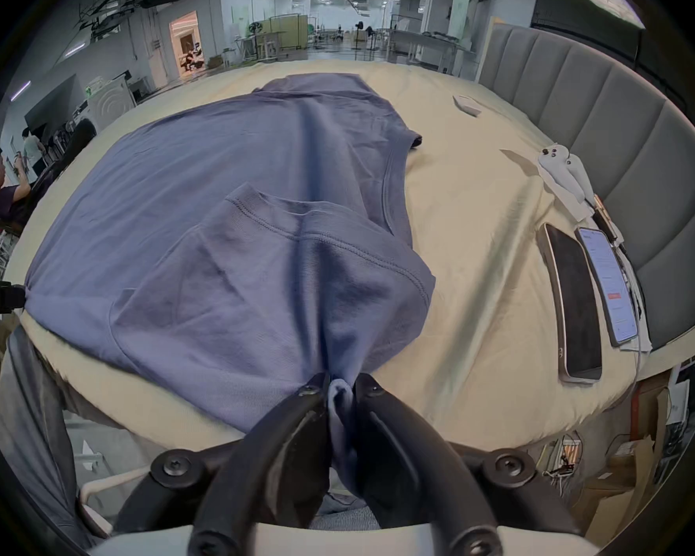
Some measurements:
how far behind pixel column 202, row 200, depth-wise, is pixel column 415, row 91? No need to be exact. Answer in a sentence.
The camera's distance to pixel column 415, row 91 is greater than its distance to pixel column 202, row 200 by 7 inches.
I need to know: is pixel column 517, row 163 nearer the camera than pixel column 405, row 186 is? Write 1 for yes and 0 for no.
0
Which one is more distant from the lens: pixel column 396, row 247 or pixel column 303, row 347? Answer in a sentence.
Out of pixel column 396, row 247 and pixel column 303, row 347, the one further from the camera is pixel column 396, row 247.
